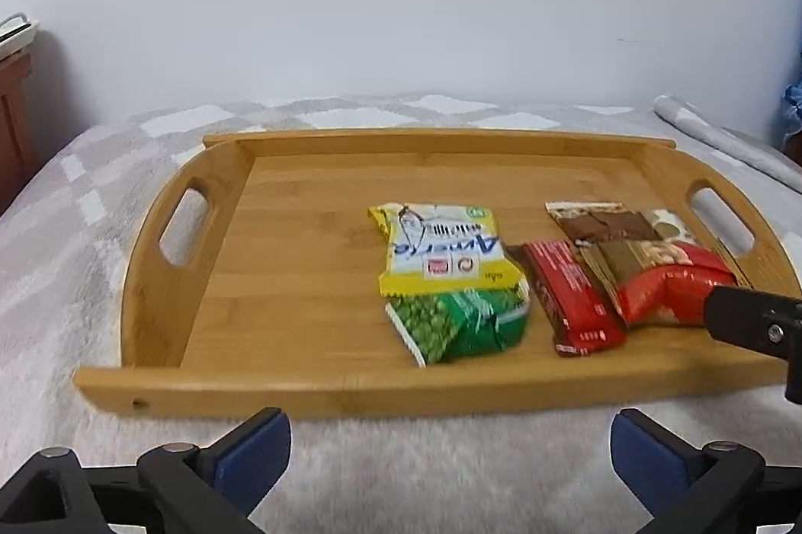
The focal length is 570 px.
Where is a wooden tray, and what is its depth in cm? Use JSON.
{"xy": [274, 314], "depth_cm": 27.5}
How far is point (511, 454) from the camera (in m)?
0.230
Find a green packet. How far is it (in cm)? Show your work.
Location: (468, 321)
Edges: (399, 332), (526, 316)
Size in pixels = sqrt((526 - 399)^2 + (332 - 316)^2) = 128 px
Actual size: about 5.8 cm
Distance from the camera = focal length * actual size / size in pixels = 570 * 5.8 / 128 = 25.8 cm
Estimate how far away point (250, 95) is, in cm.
60.4
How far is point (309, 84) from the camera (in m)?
0.609
